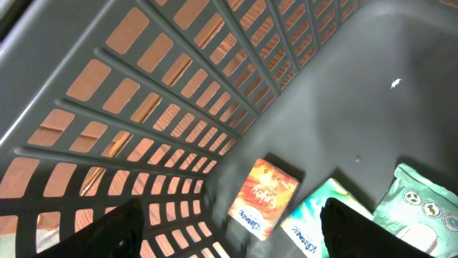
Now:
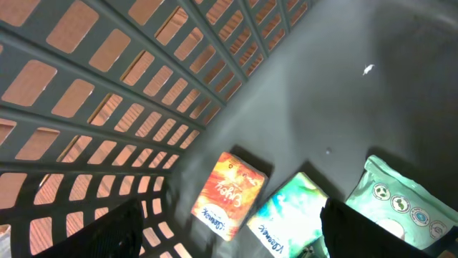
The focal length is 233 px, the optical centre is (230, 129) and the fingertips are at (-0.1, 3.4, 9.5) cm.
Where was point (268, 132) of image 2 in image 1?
[299, 141]
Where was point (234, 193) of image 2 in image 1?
[269, 196]
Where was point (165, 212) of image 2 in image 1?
[203, 213]
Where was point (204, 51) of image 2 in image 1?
[246, 68]
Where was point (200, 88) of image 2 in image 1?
[240, 100]
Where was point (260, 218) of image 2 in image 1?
[294, 219]
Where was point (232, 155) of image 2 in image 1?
[266, 161]
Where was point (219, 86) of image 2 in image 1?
[256, 99]
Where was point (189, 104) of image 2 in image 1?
[229, 115]
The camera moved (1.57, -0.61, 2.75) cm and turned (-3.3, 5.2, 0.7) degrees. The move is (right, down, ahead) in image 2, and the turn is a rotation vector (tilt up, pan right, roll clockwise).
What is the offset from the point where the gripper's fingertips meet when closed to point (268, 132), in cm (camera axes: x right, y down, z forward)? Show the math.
In image 1: (299, 141)
Lens distortion: small
With the camera's turn undone = (299, 141) rotated by (3.3, -5.2, -0.7) degrees = (277, 127)
Disparity in x = 277 - 268 = 9 px, too small to triangulate
Depth ~ 25.9 cm
Right of the camera = (x - centre x) * depth / focal length = (268 - 230) * 25.9 / 233 = 4.2 cm
Down from the camera = (y - centre y) * depth / focal length = (132 - 129) * 25.9 / 233 = 0.3 cm
From the fingertips = (right, down, depth) - fingertips = (4.2, 0.3, 25.9) - (-0.1, 3.4, 9.5) = (4.3, -3.1, 16.4) cm
Between the fingers? no
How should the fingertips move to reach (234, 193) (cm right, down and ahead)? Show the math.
In image 1: (269, 196)
Lens distortion: small
With the camera's turn undone = (269, 196) rotated by (3.3, -5.2, -0.7) degrees = (248, 181)
Disparity in x = 248 - 234 = 14 px
Pixels from centre = 248 - 230 = 18 px
Depth = (focal length * move right - pixels from centre * move ahead) / disparity = (233 * 1.57 - 18 * 2.75) / 14 = (365.81 - 49.5) / 14 = 316.31 / 14 = 22.6 cm
Right of the camera = (x - centre x) * depth / focal length = (234 - 230) * 22.6 / 233 = 0.4 cm
Down from the camera = (y - centre y) * depth / focal length = (193 - 129) * 22.6 / 233 = 6.2 cm
From the fingertips = (right, down, depth) - fingertips = (0.4, 6.2, 22.6) - (-0.1, 3.4, 9.5) = (0.5, 2.8, 13.1) cm
Between the fingers? no
